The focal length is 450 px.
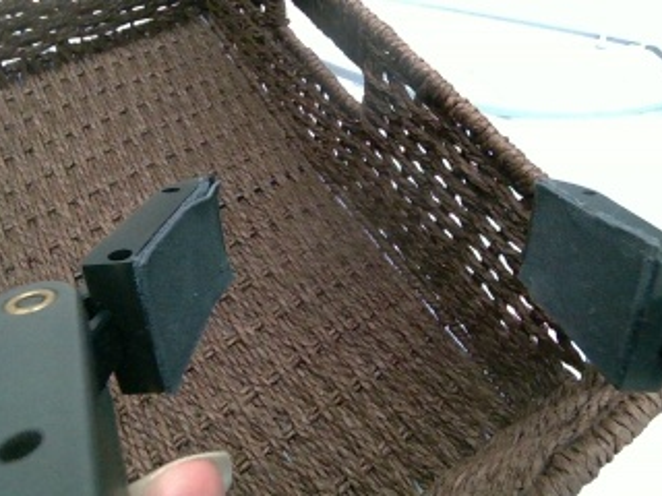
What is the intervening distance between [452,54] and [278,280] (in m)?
0.236

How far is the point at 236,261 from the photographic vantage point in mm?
249

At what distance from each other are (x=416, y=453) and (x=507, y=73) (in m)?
0.286

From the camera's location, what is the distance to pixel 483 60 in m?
0.348

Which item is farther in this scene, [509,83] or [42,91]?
[509,83]

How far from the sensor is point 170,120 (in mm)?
300

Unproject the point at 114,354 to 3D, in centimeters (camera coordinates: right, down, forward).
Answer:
(-3.7, 1.8, 7.9)

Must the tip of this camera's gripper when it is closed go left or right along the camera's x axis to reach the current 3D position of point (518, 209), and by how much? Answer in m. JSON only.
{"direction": "right", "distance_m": 0.053}

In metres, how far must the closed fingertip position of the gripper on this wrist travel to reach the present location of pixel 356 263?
0.143

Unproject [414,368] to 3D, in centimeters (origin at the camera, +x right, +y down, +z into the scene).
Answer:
(4.2, 6.0, 22.1)

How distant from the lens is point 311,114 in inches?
10.33

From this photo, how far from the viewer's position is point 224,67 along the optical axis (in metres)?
0.326

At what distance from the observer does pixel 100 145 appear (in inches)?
11.32

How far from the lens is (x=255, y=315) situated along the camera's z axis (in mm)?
234

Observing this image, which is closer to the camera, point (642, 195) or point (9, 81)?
point (642, 195)

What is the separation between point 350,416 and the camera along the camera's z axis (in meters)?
0.210

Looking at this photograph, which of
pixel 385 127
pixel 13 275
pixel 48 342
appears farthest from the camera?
pixel 13 275

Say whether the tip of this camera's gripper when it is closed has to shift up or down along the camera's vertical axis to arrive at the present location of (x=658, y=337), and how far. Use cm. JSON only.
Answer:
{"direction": "down", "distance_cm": 2.1}

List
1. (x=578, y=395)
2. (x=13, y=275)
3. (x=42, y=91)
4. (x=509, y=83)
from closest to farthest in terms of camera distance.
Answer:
(x=578, y=395) → (x=13, y=275) → (x=42, y=91) → (x=509, y=83)

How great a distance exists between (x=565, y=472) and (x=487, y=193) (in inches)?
3.63

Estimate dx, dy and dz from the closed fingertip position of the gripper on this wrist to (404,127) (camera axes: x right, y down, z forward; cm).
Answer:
(2.1, -4.6, 7.7)

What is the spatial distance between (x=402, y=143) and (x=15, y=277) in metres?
0.211

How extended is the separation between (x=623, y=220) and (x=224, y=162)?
0.786 ft

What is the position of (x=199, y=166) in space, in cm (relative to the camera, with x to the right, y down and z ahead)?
(-8.1, -5.1, 28.1)

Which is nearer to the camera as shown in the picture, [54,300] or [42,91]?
[54,300]

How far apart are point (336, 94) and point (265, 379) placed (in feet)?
0.480

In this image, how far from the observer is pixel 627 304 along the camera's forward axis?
7.8 cm
